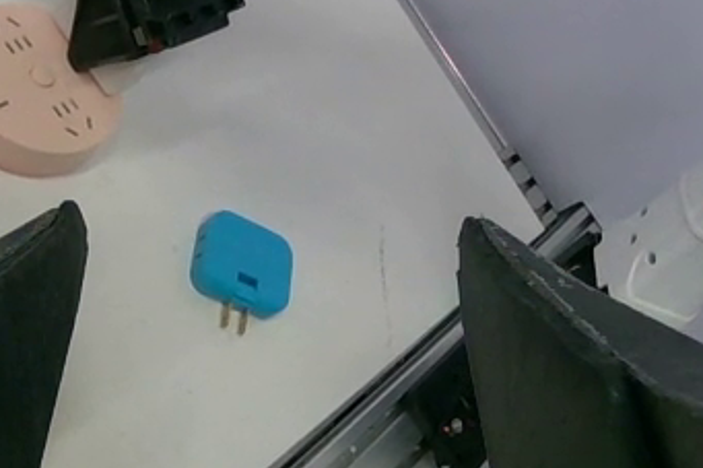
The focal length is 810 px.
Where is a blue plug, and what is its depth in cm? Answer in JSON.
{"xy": [244, 258], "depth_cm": 50.3}
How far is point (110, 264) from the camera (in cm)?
46.1
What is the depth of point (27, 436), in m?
0.120
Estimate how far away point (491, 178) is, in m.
0.764
